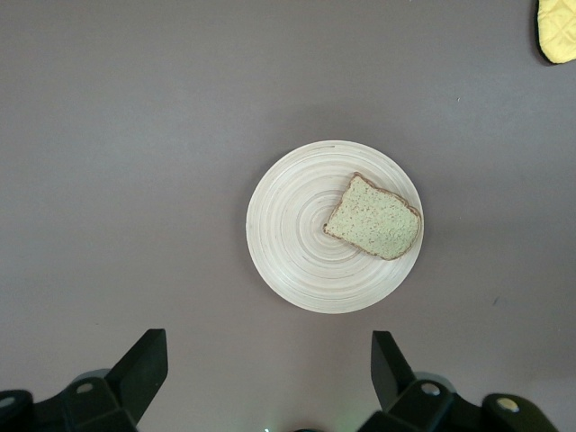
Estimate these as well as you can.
pixel of the plate	[292, 244]
